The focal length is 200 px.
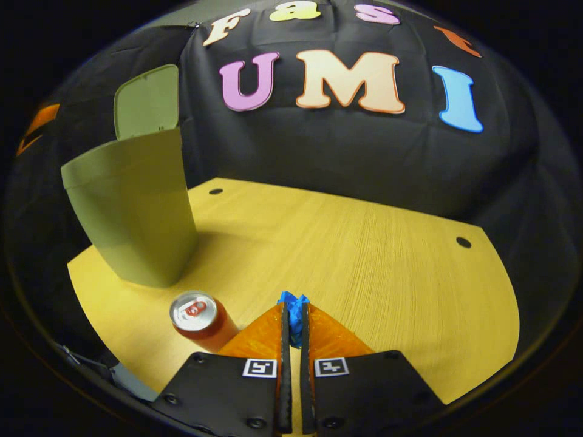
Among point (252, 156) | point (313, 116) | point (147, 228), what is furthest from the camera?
point (252, 156)

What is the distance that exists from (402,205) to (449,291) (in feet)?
1.289

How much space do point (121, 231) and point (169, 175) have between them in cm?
13.1

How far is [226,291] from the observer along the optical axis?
29.1 cm

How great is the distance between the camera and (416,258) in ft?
1.159

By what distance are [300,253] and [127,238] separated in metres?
0.312

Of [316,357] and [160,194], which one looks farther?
[160,194]

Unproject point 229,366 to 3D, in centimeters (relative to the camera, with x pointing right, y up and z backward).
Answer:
(-2.6, -6.7, -5.6)

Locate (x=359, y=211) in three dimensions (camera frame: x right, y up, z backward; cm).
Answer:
(19.5, 2.6, -55.1)

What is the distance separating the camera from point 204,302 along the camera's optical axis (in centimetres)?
15.4

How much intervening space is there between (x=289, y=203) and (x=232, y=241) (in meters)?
0.243

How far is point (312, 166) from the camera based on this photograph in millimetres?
669

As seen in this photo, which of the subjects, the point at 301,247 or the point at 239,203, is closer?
the point at 301,247

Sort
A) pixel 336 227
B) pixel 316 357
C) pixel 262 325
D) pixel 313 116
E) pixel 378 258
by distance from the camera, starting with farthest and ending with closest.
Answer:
1. pixel 313 116
2. pixel 336 227
3. pixel 378 258
4. pixel 262 325
5. pixel 316 357

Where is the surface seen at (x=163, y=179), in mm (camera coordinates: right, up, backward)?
(-204, 77, -270)

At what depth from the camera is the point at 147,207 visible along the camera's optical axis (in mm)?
237

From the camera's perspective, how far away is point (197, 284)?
0.988 ft

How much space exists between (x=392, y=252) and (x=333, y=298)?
190 mm

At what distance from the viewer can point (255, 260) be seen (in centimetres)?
36.3

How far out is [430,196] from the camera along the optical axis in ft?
1.727

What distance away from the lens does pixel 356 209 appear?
22.20 inches

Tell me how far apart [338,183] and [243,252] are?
0.429m

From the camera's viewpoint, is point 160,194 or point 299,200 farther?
point 299,200
